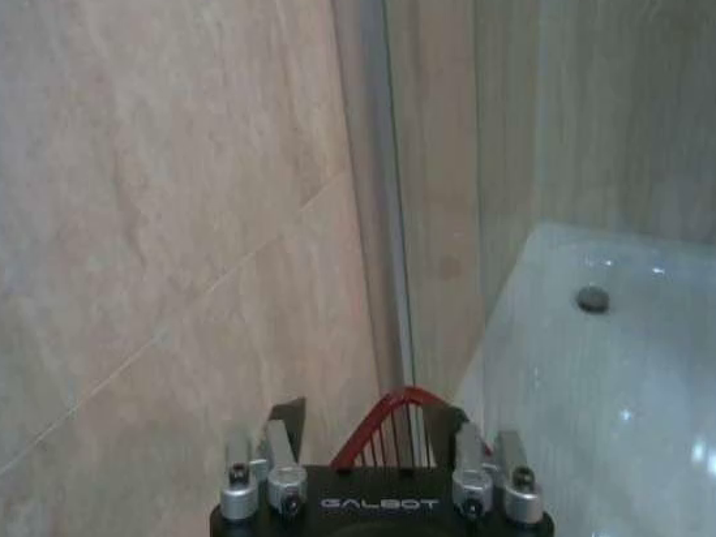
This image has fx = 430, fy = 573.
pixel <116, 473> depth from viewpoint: 27.2 cm
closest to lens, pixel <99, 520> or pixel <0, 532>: pixel <0, 532>
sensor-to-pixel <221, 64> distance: 29.7 cm
